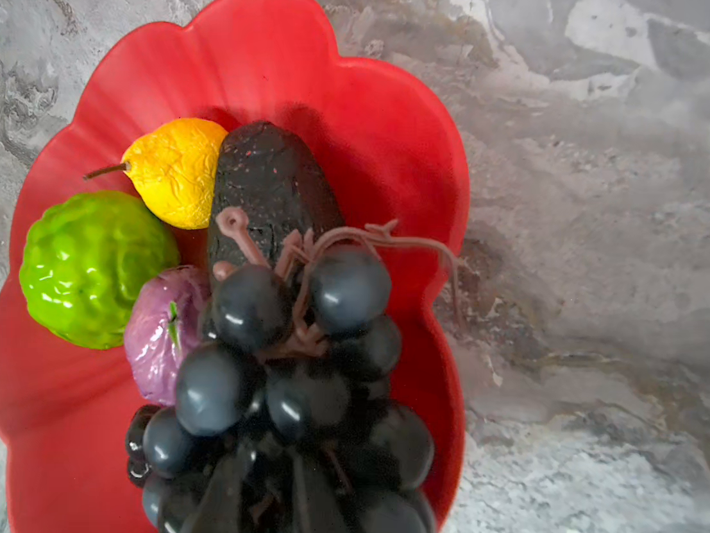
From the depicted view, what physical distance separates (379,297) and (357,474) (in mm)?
34

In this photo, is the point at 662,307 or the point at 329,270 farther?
the point at 662,307

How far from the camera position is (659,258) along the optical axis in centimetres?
15.8

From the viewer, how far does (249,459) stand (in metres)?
0.089

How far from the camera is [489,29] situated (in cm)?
18.6

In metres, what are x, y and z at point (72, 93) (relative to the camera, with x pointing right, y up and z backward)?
(-0.224, 0.129, -0.297)

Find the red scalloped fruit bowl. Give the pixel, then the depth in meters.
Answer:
(263, 42), 0.177 meters

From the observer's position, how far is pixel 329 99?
167 mm

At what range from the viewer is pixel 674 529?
0.487 ft

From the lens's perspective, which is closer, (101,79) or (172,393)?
(172,393)

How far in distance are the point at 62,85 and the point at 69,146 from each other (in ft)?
0.471

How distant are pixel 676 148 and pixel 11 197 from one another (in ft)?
1.360

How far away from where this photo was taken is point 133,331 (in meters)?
0.161

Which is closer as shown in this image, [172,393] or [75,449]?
[172,393]

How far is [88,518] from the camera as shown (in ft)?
0.602

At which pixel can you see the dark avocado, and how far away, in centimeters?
(273,180), 15.4 centimeters

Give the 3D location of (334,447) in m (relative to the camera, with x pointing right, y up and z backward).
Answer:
(-0.005, -0.035, -0.095)

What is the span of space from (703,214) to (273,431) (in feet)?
0.476

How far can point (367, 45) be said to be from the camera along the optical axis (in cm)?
20.6
